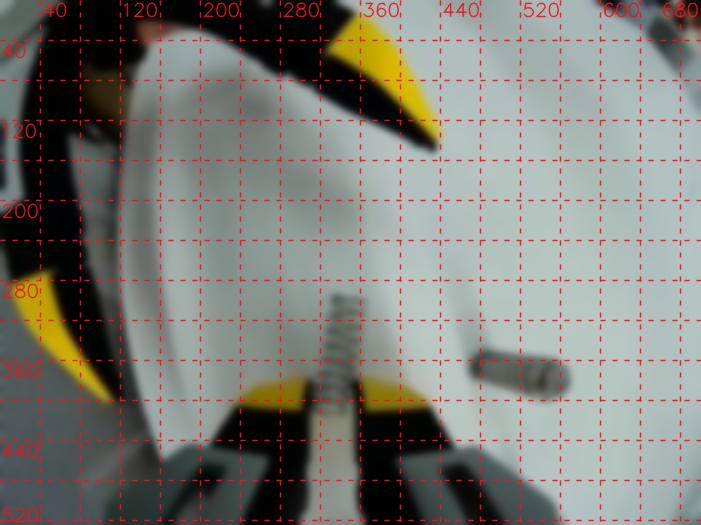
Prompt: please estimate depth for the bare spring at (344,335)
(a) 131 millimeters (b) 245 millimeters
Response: (a) 131 millimeters

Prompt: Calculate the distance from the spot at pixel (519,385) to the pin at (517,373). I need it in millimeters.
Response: 5 millimeters

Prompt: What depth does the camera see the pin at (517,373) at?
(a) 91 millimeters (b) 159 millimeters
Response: (a) 91 millimeters

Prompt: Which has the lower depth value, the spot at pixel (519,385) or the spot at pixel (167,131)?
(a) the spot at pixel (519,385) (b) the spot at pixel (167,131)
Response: (a) the spot at pixel (519,385)

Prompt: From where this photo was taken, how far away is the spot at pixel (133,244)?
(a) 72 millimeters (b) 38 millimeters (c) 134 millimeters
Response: (c) 134 millimeters

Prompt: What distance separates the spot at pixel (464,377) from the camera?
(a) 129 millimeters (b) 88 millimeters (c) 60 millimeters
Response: (a) 129 millimeters

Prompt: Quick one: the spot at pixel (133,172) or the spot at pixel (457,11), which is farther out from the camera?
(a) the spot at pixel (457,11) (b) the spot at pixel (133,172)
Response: (a) the spot at pixel (457,11)

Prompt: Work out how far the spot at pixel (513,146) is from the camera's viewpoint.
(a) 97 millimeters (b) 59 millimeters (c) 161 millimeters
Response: (c) 161 millimeters

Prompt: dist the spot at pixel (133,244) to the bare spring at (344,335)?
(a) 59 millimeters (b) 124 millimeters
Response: (b) 124 millimeters

